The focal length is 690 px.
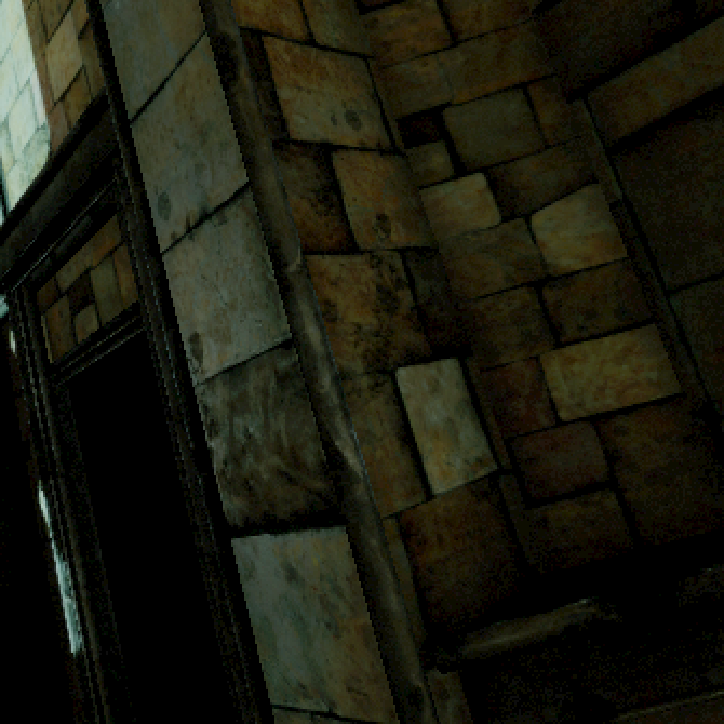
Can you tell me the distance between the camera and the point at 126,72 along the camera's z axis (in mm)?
2620

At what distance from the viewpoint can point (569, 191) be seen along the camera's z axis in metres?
2.69

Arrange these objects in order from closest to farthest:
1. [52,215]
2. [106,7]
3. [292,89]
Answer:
[292,89]
[106,7]
[52,215]

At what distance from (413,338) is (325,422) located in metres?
0.55

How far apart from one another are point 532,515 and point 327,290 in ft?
3.61

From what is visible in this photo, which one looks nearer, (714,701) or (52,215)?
(714,701)

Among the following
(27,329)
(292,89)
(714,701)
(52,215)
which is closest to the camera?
(714,701)

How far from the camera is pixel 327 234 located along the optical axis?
2.26 meters

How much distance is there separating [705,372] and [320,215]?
143cm

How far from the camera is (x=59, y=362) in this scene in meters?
4.46

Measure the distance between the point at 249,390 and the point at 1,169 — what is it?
397 centimetres

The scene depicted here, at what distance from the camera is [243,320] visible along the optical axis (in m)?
2.29

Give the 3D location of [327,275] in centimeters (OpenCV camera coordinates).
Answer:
(-12, -28, 221)

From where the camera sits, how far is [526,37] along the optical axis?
2750 millimetres

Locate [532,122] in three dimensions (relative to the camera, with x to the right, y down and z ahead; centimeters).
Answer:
(65, -94, 272)

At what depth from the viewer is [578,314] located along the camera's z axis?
265 centimetres

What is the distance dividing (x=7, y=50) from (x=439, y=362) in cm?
433

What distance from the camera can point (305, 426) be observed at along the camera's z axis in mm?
2143

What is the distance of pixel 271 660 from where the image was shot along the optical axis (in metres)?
2.42

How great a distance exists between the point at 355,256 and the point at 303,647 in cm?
127

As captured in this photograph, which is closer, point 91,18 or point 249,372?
point 249,372

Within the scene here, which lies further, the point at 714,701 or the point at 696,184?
the point at 696,184

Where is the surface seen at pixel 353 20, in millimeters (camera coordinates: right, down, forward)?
(-38, -1392, 2717)
